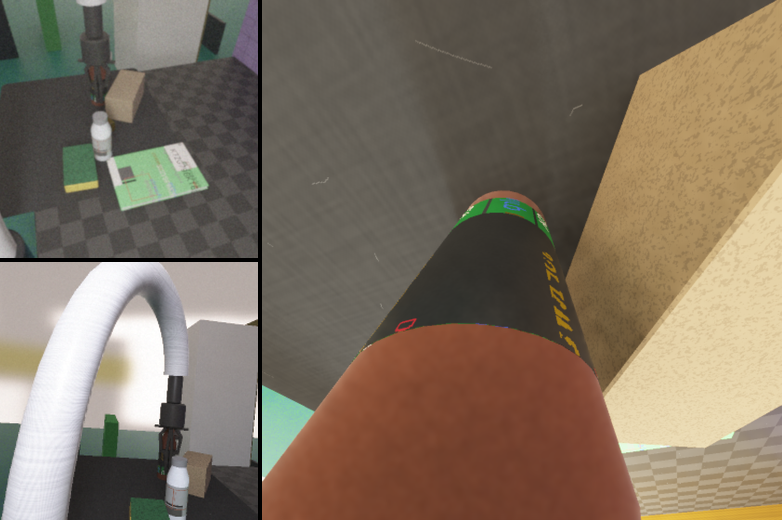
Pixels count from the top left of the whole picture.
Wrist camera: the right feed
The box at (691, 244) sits 0.05 m from the camera.
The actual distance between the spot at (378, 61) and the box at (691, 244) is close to 0.12 m.
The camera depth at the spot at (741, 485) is 0.42 m.
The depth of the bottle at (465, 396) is 0.02 m.
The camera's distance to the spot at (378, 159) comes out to 0.09 m.
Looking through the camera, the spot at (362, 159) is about 0.09 m away.
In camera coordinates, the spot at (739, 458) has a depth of 0.33 m.
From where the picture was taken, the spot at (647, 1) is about 0.07 m away.
